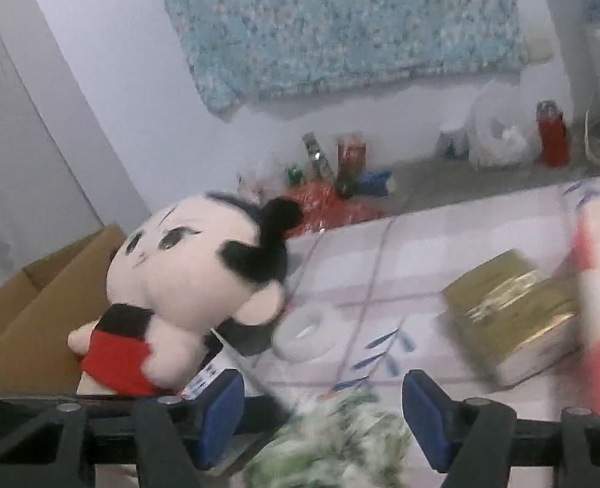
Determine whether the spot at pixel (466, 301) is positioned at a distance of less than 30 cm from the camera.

yes

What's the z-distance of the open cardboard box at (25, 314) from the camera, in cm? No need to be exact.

33 cm

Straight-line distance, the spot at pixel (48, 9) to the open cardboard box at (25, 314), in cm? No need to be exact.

144 cm

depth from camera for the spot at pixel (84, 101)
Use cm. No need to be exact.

139 cm

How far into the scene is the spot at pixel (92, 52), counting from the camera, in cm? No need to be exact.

142 cm

